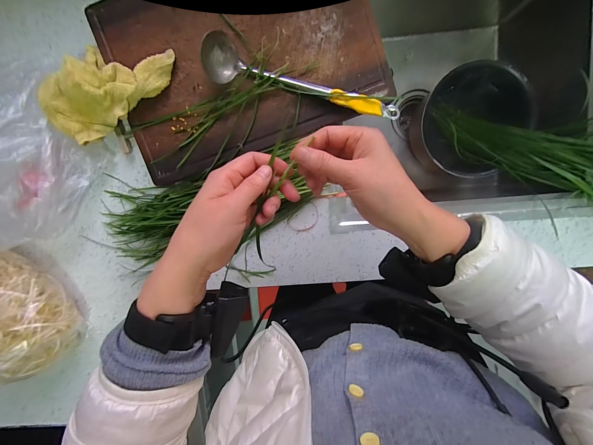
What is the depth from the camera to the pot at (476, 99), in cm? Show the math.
Opposite edges: (411, 119), (535, 118)
Real size across the line of sight ≈ 25.9 cm
Size in the image = sqrt((535 - 411)^2 + (119 - 118)^2) = 124 px
Focal length ≈ 280 px
Depth = focal length * real size / size in the image = 280 * 25.9 / 124 = 58.5 cm
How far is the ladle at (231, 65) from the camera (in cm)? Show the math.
Opposite edges: (204, 37), (397, 119)
Real size across the line of sight ≈ 30.3 cm
Size in the image = sqrt((397 - 204)^2 + (119 - 37)^2) = 210 px
Depth = focal length * real size / size in the image = 280 * 30.3 / 210 = 40.4 cm
